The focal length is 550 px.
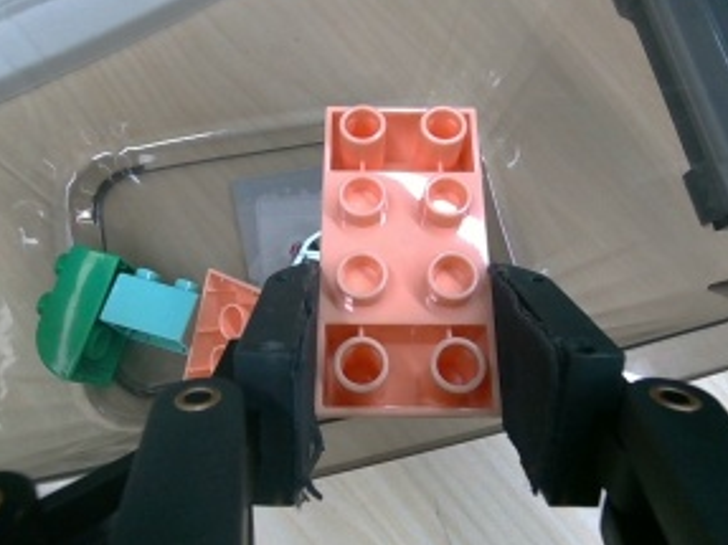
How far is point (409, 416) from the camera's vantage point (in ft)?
0.326

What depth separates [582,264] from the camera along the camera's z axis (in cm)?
26.3

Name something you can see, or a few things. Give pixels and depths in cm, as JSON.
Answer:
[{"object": "teal block", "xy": [145, 313], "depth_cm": 19.7}]

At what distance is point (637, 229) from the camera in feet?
0.890

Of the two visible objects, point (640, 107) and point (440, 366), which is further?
point (640, 107)

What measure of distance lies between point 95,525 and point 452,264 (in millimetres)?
78

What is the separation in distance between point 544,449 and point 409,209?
2.51 inches

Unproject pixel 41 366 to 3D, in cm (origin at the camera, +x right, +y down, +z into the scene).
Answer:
(-13.2, 3.9, 22.4)

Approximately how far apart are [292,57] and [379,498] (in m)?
0.210

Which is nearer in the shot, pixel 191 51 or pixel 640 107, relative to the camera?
pixel 191 51

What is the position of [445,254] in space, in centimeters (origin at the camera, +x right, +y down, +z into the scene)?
(1.6, -0.3, 10.9)

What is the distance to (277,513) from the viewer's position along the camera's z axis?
0.721 ft

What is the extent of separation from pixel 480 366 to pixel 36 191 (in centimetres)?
22.6

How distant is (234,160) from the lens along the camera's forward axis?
10.01 inches

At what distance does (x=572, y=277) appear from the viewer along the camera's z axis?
261mm

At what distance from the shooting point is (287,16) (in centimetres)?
28.0

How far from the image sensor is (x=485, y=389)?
100 mm

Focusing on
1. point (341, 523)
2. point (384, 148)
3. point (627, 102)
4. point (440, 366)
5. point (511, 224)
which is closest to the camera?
point (440, 366)
